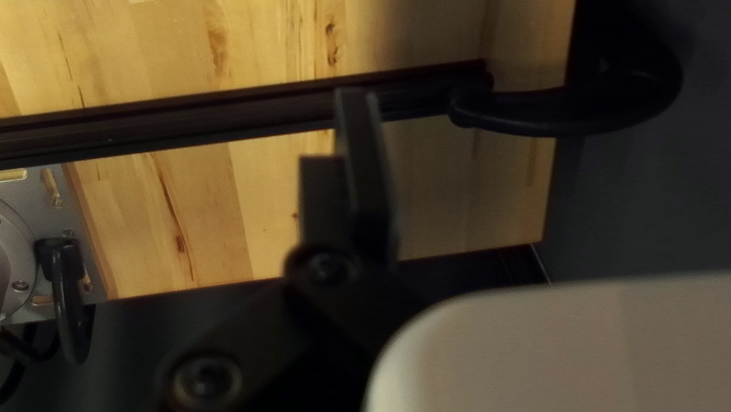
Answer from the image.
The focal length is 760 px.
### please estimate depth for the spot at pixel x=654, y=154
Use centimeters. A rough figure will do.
Its depth is about 50 cm.

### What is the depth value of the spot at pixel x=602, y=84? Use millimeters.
Roughly 410 mm.

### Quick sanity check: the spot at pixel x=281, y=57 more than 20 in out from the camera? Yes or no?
no

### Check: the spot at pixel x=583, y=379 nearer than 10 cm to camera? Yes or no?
yes

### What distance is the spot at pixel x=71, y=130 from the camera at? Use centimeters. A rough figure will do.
Estimated at 38 cm.

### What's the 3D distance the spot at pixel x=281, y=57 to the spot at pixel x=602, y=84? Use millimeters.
About 167 mm.

